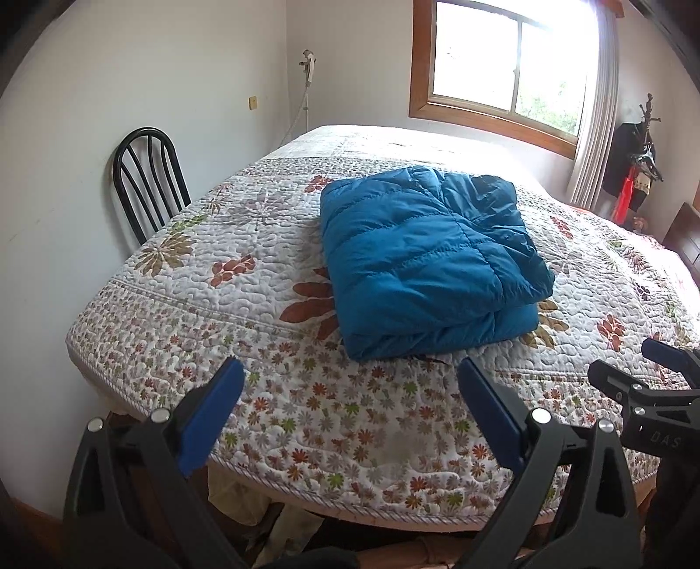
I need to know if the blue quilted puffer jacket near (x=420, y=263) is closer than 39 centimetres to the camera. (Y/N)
Y
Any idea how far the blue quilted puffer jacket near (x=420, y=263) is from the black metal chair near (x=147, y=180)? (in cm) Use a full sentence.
The blue quilted puffer jacket near (x=420, y=263) and the black metal chair near (x=147, y=180) are 114.7 centimetres apart.
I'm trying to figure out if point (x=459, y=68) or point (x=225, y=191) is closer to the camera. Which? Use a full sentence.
Comparing point (x=459, y=68) and point (x=225, y=191), the smaller distance from the camera belongs to point (x=225, y=191).
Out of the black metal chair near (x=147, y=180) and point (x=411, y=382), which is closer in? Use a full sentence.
The nearer to the camera, of the black metal chair near (x=147, y=180) and point (x=411, y=382), is point (x=411, y=382).
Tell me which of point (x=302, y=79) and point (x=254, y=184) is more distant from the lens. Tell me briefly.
For point (x=302, y=79) versus point (x=254, y=184), the deeper object is point (x=302, y=79).
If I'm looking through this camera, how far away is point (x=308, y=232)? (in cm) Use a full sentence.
Relative to the camera, point (x=308, y=232) sits at a depth of 44.1 centimetres.
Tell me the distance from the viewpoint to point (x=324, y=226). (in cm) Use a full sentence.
As far as I can tell, point (x=324, y=226) is 34.8 centimetres from the camera.
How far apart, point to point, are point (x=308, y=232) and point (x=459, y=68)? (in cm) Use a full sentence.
In the real scene, point (x=308, y=232) and point (x=459, y=68) are separated by 207.5 centimetres, point to point.
